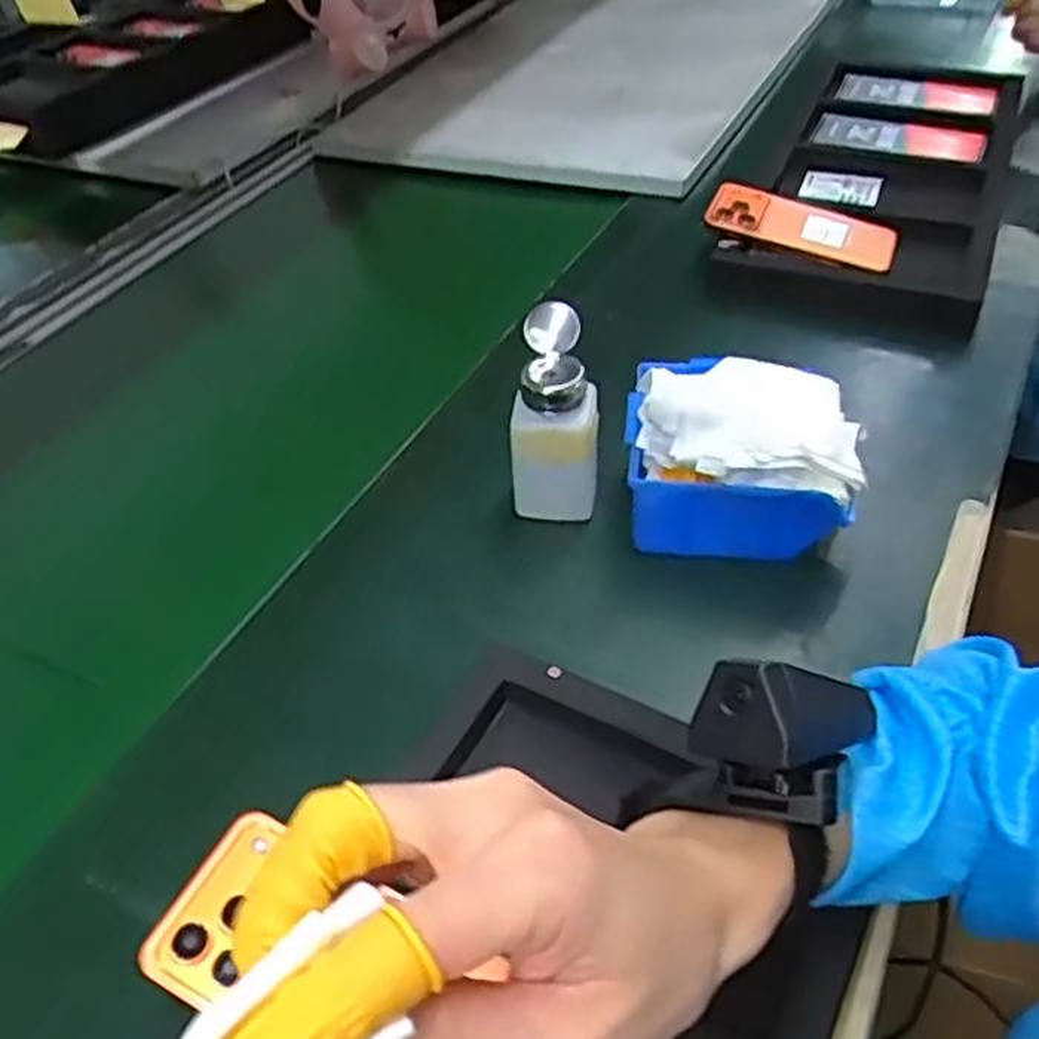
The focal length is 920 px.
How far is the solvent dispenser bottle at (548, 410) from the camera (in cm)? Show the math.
Endpoints: (554, 300), (554, 522)
Physical size ≈ 14.3 cm
Size in pixels = 522 - 300 = 222 px
Depth = focal length · physical size / size in pixels = 920 · 14.3 / 222 = 59.3 cm
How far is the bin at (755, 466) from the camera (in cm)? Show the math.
Endpoints: (627, 474), (865, 474)
Physical size ≈ 15.2 cm
Size in pixels = 865 - 627 = 238 px
Depth = focal length · physical size / size in pixels = 920 · 15.2 / 238 = 58.8 cm
